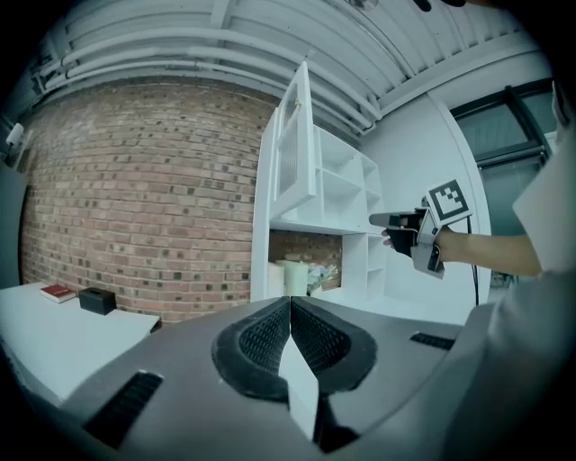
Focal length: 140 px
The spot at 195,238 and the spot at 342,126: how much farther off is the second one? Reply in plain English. Looks like 0.754 metres.
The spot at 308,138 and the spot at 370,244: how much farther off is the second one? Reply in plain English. Looks like 0.782 metres.
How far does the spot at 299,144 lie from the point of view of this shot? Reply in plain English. 0.324 metres from the camera.
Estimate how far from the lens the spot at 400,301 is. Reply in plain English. Maybe 0.785 metres.
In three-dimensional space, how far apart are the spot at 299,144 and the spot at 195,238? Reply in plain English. 0.678 metres or so.
